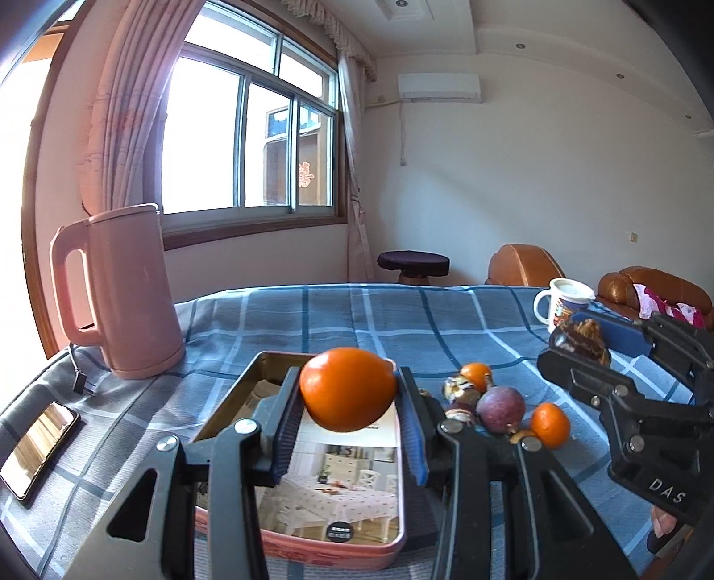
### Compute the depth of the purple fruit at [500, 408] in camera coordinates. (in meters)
About 0.20m.

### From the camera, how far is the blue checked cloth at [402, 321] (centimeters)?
About 43cm.

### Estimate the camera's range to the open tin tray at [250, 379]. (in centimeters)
About 26cm.

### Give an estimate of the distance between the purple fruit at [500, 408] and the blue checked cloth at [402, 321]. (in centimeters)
About 24cm.

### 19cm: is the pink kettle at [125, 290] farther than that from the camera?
Yes.

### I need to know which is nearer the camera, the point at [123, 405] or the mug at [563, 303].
The point at [123, 405].

